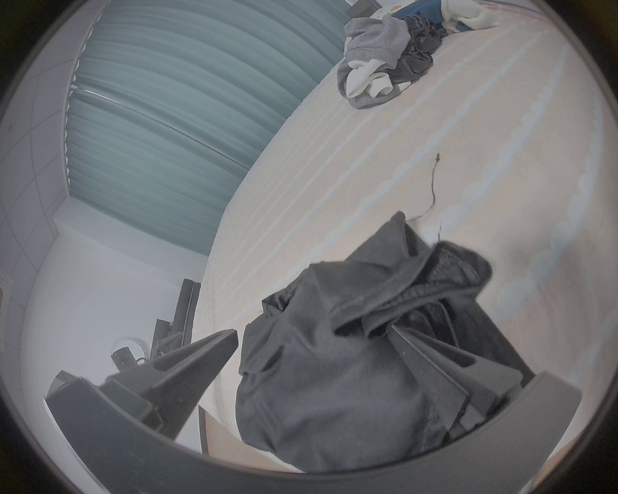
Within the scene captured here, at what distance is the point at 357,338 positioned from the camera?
0.371ft

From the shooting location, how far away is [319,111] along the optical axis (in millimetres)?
473

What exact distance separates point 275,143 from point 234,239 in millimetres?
592

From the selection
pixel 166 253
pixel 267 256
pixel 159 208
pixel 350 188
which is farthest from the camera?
pixel 166 253

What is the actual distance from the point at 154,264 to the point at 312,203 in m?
2.564

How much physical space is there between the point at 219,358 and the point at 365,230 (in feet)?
0.551

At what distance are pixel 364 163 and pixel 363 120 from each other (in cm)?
12.6

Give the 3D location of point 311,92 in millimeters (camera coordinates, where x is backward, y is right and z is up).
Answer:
(-819, 17, 976)

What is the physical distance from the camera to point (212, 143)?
124.6 centimetres

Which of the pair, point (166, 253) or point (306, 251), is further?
point (166, 253)

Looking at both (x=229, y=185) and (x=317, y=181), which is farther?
(x=229, y=185)

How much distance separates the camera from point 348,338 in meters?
0.118

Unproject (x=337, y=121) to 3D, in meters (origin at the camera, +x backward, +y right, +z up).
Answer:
(-0.330, 0.067, 0.293)

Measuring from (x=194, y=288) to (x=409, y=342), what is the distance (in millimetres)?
2620

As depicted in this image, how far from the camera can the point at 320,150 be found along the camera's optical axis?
334 millimetres

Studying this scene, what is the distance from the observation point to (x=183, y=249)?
215.3 centimetres

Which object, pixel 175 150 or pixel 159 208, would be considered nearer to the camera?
pixel 175 150

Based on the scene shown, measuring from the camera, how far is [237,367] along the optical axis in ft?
0.909

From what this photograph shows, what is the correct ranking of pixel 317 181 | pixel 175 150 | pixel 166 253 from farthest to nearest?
1. pixel 166 253
2. pixel 175 150
3. pixel 317 181

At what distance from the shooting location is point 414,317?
91mm

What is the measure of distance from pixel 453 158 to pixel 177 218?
2.469 metres

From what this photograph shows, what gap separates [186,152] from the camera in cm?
123.8

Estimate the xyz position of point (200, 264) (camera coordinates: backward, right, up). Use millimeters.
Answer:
(-2248, -1632, -260)
